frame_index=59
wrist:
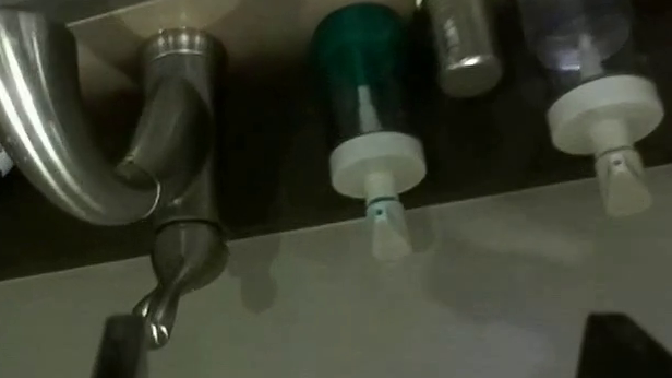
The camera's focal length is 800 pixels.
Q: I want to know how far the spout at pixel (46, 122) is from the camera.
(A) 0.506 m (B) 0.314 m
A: B
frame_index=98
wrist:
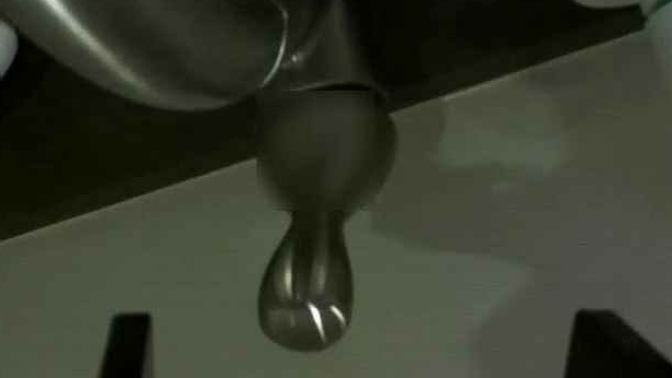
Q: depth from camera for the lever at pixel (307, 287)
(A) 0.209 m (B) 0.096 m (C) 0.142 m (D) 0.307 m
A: A
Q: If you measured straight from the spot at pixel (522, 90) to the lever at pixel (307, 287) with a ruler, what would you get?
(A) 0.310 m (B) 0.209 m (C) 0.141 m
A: B
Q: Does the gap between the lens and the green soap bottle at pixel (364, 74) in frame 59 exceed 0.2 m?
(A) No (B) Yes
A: B
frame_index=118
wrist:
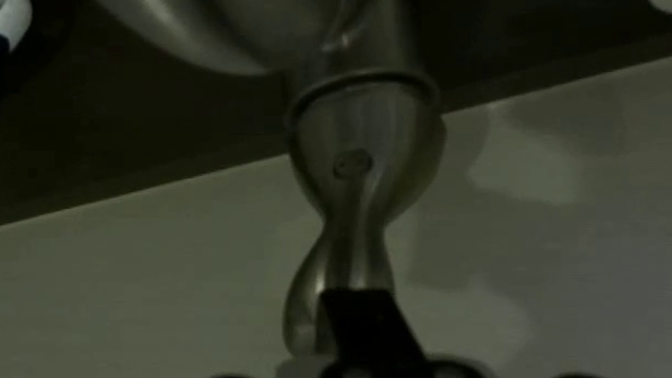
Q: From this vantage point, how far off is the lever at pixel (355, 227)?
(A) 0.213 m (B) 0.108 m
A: A
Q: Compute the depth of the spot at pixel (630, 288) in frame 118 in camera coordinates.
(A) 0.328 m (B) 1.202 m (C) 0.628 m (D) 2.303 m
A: A
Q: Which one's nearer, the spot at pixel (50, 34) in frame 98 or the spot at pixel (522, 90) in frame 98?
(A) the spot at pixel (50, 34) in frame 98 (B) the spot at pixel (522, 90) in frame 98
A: A
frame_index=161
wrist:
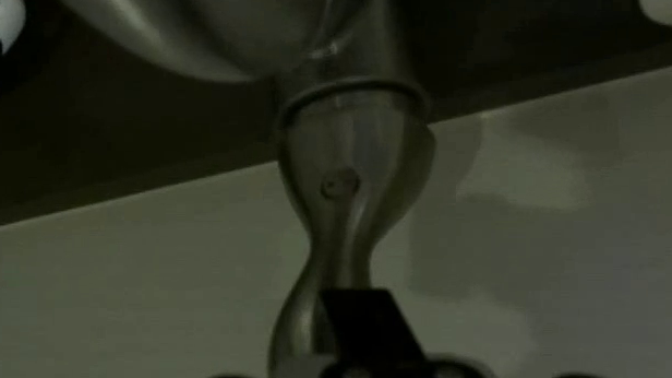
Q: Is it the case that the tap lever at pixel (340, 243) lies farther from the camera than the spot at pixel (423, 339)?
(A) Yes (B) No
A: B
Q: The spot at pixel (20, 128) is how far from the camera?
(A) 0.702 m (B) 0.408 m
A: B
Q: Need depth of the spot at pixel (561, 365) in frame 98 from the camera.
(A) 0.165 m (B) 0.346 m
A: B
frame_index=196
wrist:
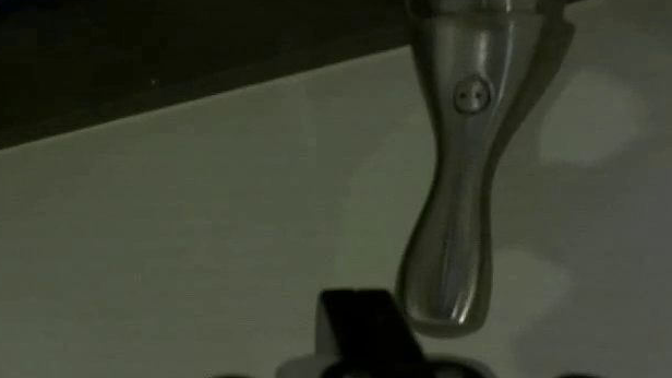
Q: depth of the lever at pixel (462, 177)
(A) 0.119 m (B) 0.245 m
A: B
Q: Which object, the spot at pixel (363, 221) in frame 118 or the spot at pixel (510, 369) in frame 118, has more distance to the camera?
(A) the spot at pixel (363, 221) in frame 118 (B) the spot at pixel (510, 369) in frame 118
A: B
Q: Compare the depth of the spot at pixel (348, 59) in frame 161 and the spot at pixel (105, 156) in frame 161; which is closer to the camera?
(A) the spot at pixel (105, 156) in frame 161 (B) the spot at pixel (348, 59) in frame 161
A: B
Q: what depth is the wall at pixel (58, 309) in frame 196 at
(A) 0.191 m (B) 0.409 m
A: B
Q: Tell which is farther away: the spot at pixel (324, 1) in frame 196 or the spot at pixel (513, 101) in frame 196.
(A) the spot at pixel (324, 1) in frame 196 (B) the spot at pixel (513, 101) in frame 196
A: A
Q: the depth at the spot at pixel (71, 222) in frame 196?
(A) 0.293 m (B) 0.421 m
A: B
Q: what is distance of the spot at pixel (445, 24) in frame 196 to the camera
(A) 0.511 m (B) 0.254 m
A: B
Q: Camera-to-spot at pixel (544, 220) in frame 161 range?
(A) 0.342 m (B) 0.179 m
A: A
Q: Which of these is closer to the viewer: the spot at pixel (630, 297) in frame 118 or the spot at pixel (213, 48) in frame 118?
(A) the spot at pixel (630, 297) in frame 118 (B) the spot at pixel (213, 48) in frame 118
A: B
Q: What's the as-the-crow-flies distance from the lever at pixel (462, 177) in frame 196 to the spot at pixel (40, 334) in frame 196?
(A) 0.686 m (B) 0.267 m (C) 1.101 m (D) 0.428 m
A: B
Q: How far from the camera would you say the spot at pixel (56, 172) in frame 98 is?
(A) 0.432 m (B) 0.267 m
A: A
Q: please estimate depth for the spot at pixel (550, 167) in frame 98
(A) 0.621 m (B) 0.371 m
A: B
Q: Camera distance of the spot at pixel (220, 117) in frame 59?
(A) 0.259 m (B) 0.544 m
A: B
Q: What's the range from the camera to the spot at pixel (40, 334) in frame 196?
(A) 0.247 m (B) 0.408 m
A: B
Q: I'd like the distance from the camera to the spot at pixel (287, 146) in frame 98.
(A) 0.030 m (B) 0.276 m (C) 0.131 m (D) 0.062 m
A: B
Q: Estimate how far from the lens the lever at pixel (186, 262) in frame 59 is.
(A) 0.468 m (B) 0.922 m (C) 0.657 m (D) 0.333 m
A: A
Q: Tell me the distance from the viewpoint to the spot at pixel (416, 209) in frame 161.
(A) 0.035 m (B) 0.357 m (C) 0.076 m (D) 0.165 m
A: B
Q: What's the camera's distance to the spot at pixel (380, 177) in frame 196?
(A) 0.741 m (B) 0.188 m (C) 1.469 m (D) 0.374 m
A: D
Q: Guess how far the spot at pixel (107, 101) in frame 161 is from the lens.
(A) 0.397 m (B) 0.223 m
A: A
